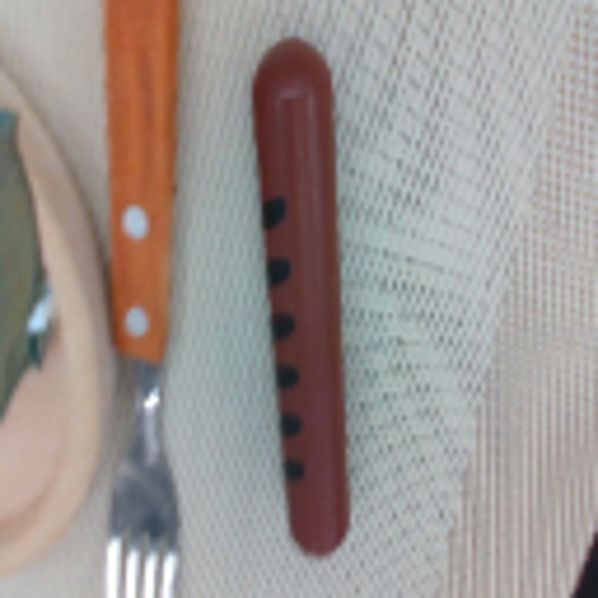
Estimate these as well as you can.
(1) Please verify whether the lens is less than 8 cm from the fork at (137, 259).
Solution: No.
(2) In the actual world, the point at (67, 324) is how far from the fork at (137, 259)? Reply in plain English.
Solution: It comes to 1.9 cm.
(3) Guess how far the point at (170, 114) is from the lens. Reply in plain English.
Solution: The depth is 11.0 cm.
(4) Estimate the camera's range to the point at (432, 95). Reply in plain English.
Solution: Depth: 11.5 cm.
